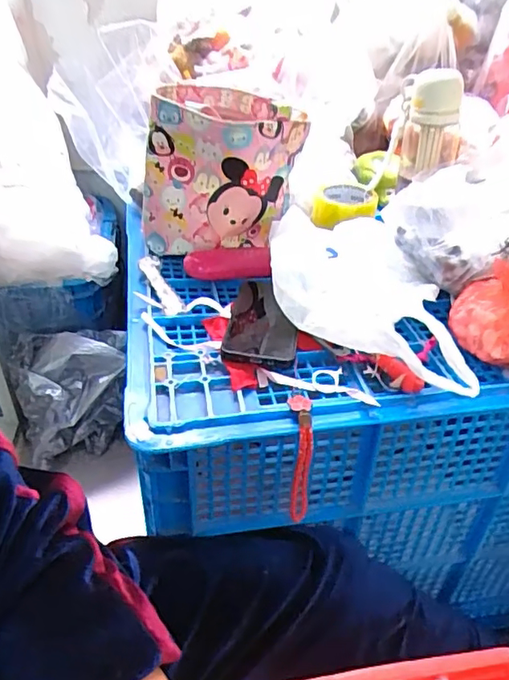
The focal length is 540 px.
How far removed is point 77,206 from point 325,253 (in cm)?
56.6

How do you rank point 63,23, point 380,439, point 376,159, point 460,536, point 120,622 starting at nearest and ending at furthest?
point 120,622
point 380,439
point 460,536
point 376,159
point 63,23

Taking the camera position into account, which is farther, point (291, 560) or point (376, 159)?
point (376, 159)

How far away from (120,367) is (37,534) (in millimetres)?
715

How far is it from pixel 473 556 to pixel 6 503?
625mm

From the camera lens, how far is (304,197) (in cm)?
88.2

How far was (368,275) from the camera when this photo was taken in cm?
64.8

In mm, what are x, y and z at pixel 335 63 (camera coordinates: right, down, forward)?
(140, -475, 931)

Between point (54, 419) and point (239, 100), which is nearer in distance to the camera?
point (239, 100)

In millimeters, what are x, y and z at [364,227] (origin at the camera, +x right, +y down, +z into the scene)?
(149, -153, 734)

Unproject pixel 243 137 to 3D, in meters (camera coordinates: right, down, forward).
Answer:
(-0.013, -0.250, 0.667)

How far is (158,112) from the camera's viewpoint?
68.2 cm

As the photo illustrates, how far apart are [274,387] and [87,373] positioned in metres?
0.580

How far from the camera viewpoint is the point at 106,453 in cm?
115.3

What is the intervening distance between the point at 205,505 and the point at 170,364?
0.152m

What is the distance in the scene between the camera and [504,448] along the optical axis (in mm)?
601

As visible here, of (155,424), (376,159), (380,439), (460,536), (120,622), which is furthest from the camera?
(376,159)

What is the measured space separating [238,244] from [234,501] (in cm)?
34.4

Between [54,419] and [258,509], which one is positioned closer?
[258,509]

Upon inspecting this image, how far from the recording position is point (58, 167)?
3.334ft

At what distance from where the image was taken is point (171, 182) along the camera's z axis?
2.358 feet

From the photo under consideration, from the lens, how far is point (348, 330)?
0.572 m

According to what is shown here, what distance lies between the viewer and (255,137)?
0.672 metres
